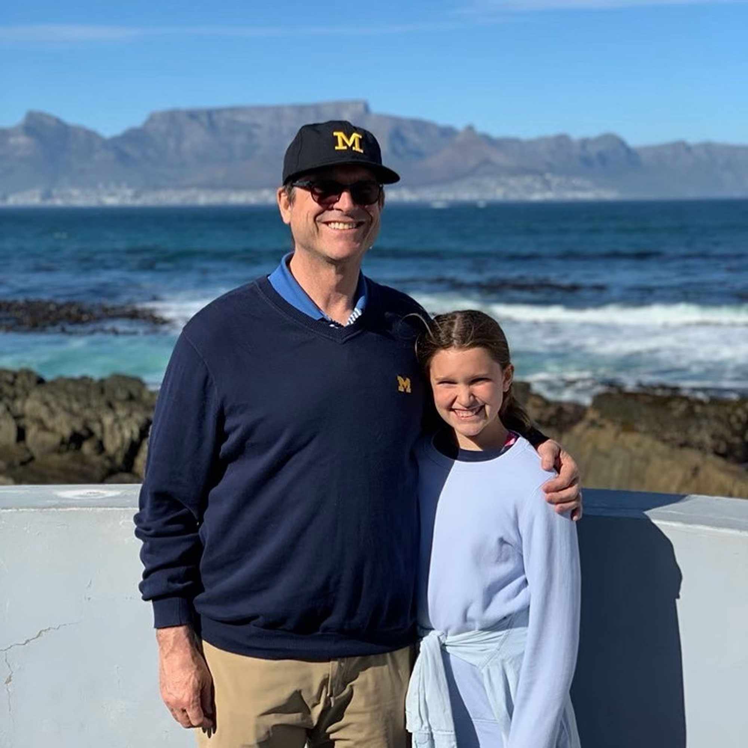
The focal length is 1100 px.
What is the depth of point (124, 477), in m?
10.680
